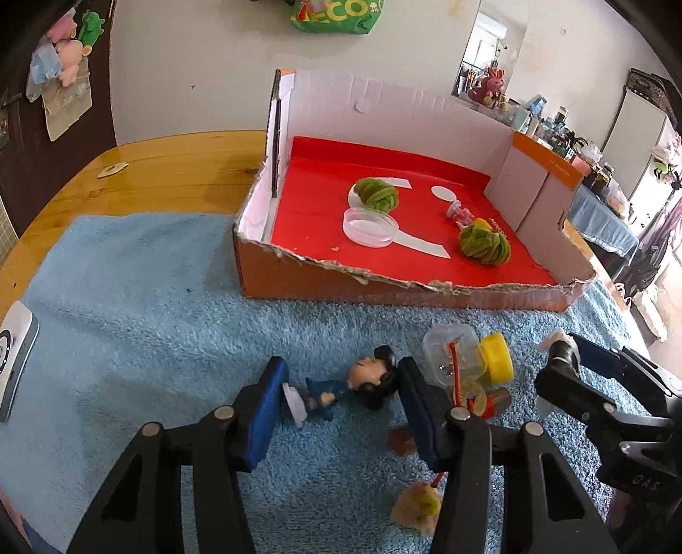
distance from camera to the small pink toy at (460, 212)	23.4 cm
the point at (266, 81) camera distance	92.3 cm
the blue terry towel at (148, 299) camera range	13.3 cm
